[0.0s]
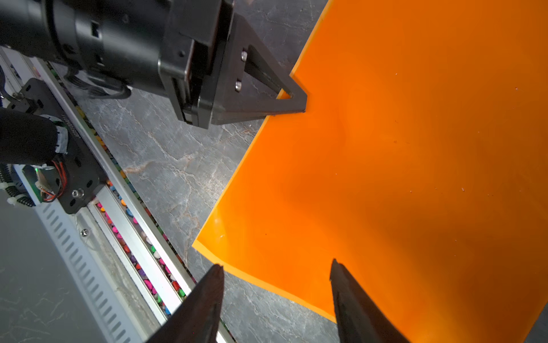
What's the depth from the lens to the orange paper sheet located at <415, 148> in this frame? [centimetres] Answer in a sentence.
The range from the camera to the orange paper sheet located at <415, 148> is 19.3 cm.
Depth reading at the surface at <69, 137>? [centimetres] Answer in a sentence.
Looking through the camera, the surface at <69, 137> is about 26.5 cm away.
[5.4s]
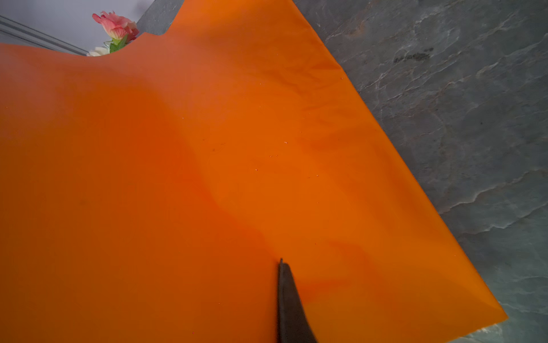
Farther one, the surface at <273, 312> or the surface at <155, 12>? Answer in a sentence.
Measured from the camera, the farther of the surface at <273, 312> and the surface at <155, 12> is the surface at <155, 12>.
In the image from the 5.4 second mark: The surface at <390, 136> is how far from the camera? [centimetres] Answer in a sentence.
The distance between the camera and the surface at <390, 136> comes out to 17.4 cm.
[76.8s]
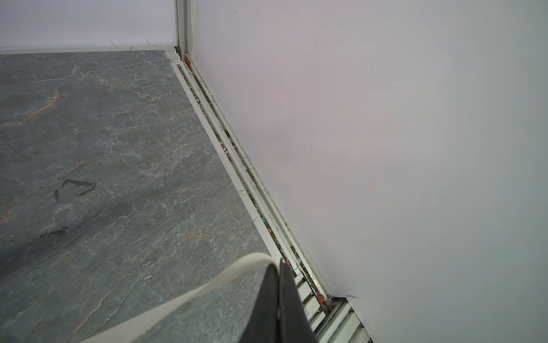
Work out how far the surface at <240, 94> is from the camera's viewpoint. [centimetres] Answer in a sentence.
Looking through the camera, the surface at <240, 94> is about 43.9 cm away.
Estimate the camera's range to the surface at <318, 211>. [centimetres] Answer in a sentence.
The distance between the lens and the surface at <318, 211> is 37.2 cm.
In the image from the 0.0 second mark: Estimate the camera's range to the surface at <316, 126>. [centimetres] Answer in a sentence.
From where the picture was taken, the surface at <316, 126> is about 19.2 cm away.
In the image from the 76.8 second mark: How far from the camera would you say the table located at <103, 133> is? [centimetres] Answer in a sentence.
Measured from the camera, the table located at <103, 133> is 35.8 cm away.
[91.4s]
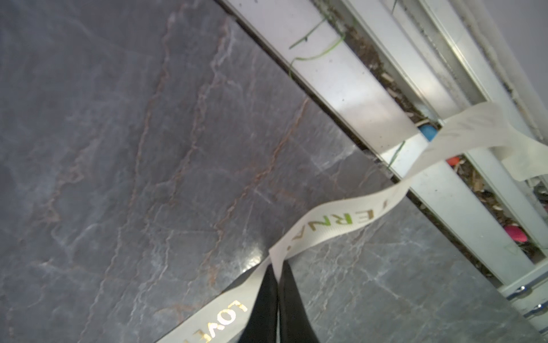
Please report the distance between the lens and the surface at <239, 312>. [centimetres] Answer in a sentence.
The surface at <239, 312> has a depth from the camera of 10.3 cm.
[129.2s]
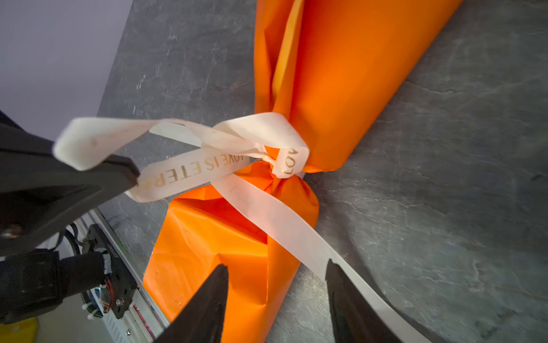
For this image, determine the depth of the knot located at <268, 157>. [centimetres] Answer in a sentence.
Along the camera's viewing axis, the knot located at <268, 157> is 17.8 cm out.
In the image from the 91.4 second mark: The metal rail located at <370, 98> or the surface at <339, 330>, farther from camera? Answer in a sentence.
Checking the metal rail located at <370, 98> against the surface at <339, 330>, the farther from the camera turns out to be the surface at <339, 330>.
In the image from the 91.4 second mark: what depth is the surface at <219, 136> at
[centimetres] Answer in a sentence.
Measured from the camera, the surface at <219, 136> is 7.2 cm away.
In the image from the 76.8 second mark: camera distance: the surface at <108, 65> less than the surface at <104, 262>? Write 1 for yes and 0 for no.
0
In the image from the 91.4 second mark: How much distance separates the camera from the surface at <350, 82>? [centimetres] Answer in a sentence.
The distance between the camera and the surface at <350, 82> comes out to 8.2 cm.
